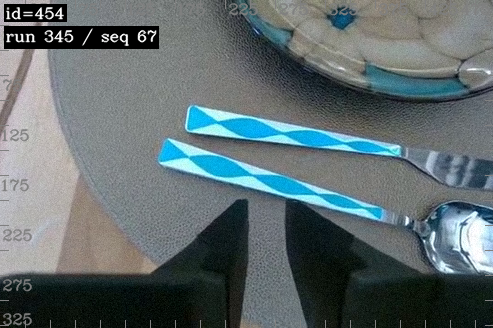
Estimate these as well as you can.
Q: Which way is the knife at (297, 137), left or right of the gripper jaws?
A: right
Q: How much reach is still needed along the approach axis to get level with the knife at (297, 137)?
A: around 0.07 meters
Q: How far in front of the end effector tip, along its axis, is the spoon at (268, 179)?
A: around 0.05 meters
